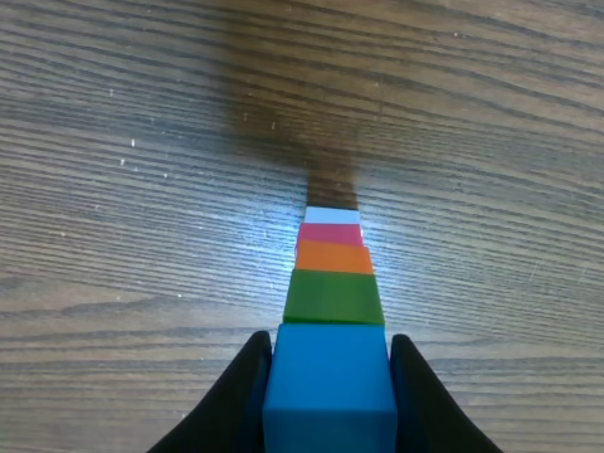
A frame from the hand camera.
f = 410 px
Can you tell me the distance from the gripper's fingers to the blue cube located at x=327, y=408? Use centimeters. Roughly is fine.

3

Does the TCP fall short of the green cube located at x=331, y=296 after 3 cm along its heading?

Nope.

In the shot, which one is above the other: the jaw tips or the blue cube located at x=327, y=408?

The jaw tips.

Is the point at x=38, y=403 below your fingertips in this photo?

Yep.

